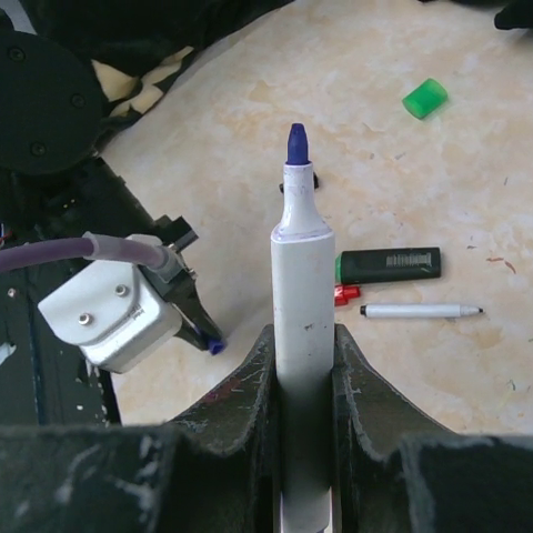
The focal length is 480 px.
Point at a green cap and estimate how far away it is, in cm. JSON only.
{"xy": [426, 98], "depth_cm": 41.3}
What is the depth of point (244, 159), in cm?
47.3
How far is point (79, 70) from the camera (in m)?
0.21
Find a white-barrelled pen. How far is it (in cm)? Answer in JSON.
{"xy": [301, 267], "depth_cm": 9.2}
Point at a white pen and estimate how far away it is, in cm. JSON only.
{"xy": [420, 311], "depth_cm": 33.6}
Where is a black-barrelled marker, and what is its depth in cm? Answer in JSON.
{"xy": [389, 264], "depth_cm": 35.2}
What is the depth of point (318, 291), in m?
0.10
